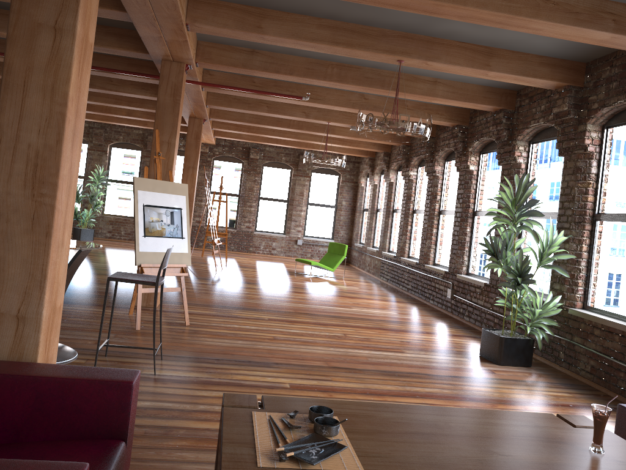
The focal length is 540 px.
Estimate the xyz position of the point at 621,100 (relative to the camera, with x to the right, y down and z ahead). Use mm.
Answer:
(3061, -1090, 5375)

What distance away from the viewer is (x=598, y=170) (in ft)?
19.4

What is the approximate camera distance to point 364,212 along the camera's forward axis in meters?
16.0

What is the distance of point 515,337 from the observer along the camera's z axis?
19.6 ft

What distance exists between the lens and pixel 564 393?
4.99m

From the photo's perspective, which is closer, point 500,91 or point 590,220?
point 590,220

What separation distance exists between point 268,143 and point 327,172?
113 inches

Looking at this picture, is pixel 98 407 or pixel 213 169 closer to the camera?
pixel 98 407

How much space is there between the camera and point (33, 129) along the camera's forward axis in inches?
94.4

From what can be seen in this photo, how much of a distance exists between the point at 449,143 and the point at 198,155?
5.01 m

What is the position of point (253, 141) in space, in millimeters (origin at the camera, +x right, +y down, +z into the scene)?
(-1573, -1800, 14293)

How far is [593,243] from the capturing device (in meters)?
5.84

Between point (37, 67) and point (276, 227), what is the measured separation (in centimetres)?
1404

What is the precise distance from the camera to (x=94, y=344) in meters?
4.85

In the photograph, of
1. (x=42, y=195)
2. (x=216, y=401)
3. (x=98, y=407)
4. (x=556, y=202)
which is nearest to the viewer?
(x=98, y=407)

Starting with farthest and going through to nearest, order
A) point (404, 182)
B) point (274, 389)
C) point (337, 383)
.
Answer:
point (404, 182)
point (337, 383)
point (274, 389)

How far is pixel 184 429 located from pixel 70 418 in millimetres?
1172

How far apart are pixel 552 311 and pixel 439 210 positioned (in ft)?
14.8

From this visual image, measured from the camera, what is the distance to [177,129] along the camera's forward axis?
678 cm

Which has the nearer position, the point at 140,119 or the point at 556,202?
the point at 556,202

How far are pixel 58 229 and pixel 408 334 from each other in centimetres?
524

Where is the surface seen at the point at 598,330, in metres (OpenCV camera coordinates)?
(2.84, 1.19, 5.38)

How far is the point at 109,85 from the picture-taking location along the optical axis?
945 centimetres
